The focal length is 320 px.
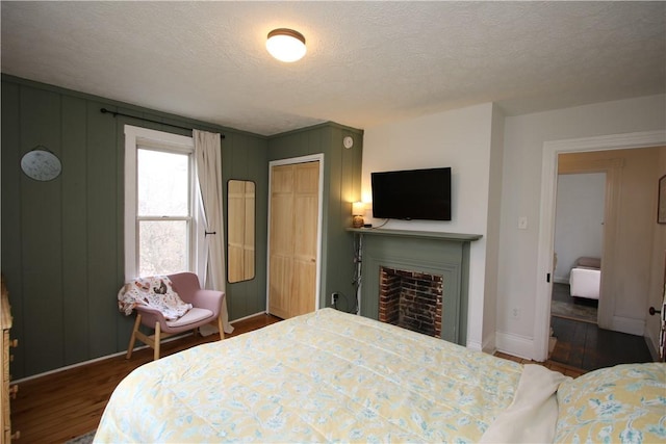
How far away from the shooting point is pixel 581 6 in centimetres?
154

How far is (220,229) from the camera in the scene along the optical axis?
383 centimetres

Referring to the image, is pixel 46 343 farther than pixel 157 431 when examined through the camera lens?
Yes

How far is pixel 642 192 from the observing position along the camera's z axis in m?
3.72

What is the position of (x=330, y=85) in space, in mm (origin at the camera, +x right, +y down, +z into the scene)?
(-21, -1078, 2564)

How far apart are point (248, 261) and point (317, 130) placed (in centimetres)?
190

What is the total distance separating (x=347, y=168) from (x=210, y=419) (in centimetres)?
302

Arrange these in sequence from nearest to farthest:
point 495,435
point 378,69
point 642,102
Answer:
point 495,435 → point 378,69 → point 642,102

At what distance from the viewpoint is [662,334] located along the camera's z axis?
8.16ft

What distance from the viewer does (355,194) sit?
394 cm

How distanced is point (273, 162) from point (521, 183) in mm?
2915

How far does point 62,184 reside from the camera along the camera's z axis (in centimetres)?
278

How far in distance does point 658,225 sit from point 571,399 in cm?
348

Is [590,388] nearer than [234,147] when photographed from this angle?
Yes

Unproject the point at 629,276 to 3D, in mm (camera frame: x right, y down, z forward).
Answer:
(3483, 637, 3814)

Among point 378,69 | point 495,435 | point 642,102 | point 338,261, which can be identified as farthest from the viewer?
point 338,261

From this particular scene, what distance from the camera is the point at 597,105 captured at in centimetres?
284

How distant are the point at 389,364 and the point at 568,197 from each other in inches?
266

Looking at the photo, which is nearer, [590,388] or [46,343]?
[590,388]

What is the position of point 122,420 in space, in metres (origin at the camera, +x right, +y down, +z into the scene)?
(-0.84, 0.79, 1.29)

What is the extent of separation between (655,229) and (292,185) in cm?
413

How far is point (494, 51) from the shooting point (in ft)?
6.48

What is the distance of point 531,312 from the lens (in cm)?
319
